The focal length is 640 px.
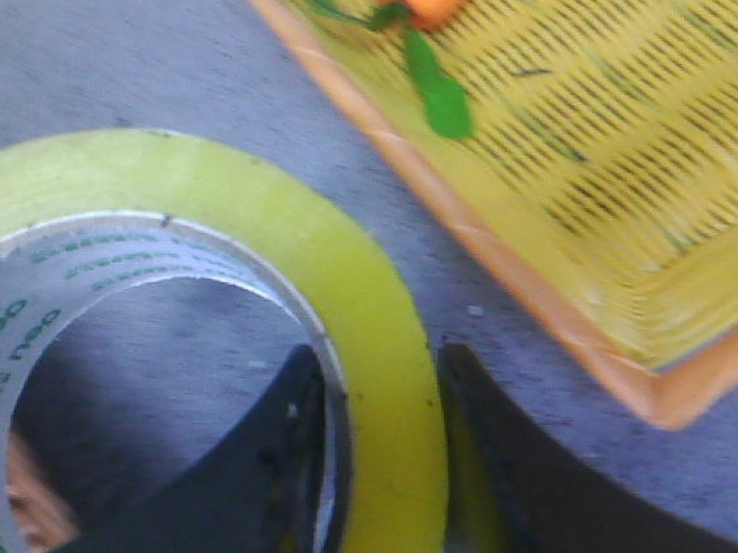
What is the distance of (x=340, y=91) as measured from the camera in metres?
0.22

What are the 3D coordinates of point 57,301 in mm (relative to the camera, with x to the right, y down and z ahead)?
(-63, 5, 132)

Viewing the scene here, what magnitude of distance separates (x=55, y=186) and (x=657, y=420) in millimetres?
157

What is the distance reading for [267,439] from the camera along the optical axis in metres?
0.08

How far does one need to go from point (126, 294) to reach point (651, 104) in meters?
0.24

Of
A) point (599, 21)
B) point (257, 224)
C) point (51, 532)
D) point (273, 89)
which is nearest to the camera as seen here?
point (257, 224)

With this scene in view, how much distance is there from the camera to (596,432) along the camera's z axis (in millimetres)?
239

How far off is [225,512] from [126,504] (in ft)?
0.72

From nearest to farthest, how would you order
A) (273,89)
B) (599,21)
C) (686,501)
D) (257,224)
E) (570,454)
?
(570,454), (257,224), (686,501), (599,21), (273,89)

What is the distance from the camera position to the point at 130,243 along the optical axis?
11.9 centimetres

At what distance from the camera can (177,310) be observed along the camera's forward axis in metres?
0.28

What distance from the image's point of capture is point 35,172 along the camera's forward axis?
3.91 inches

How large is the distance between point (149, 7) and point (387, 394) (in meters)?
0.31

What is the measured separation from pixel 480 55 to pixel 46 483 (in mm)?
237

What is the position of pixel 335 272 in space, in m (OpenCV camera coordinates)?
(-0.005, -0.001, 0.102)

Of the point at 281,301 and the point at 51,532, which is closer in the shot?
the point at 281,301

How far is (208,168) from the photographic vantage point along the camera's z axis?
0.10 metres

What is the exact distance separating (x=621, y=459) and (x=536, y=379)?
0.04 m

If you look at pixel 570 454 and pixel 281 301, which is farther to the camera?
pixel 281 301

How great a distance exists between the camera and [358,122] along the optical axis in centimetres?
21.9

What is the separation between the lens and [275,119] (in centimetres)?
30.1

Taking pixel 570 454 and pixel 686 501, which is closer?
pixel 570 454

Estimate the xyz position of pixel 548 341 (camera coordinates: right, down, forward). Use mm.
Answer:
(70, 25, 251)
